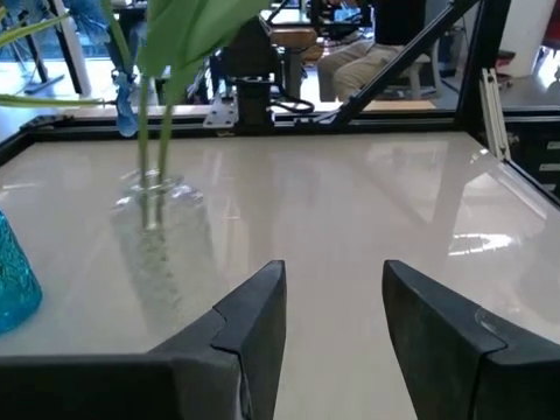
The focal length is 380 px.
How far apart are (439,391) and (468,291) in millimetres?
287

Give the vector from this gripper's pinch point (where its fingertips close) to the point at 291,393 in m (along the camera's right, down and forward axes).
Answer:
(-0.008, 0.102, 0.140)

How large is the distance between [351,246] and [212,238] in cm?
14.3

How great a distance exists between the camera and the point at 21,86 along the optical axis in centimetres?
362.6

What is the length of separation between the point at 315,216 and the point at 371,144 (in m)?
0.229

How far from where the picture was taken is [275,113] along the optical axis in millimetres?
661

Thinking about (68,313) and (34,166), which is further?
(34,166)

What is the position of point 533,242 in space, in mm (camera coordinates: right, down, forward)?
(263, 33, 375)

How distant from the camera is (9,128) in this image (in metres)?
0.622

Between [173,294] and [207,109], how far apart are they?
54.1 centimetres

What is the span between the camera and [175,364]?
37mm

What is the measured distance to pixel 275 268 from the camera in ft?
0.326

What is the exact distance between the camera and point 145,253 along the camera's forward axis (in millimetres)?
229

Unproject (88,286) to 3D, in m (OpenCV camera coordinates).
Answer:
(-0.169, 0.067, 0.340)

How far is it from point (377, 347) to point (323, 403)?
0.200 ft

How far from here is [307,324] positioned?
11.69 inches

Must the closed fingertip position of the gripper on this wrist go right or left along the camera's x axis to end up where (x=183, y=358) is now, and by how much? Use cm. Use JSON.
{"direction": "left", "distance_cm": 2.6}

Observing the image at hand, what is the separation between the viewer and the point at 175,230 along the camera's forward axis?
218 millimetres

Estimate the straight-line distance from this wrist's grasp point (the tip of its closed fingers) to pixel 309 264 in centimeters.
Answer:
25.2

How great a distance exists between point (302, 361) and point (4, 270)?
0.757 ft

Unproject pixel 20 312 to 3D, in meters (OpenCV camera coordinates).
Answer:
(-0.202, 0.080, 0.303)

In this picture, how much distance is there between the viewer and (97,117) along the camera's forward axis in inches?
26.57

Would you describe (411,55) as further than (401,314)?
Yes

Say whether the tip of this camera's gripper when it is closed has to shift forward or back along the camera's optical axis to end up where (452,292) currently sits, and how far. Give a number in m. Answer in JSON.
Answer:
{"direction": "back", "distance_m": 0.028}

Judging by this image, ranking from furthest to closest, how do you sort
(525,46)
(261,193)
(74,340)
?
(525,46)
(261,193)
(74,340)

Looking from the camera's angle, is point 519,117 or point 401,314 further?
point 519,117

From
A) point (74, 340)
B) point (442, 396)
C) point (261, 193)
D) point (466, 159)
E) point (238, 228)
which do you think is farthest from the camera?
point (466, 159)
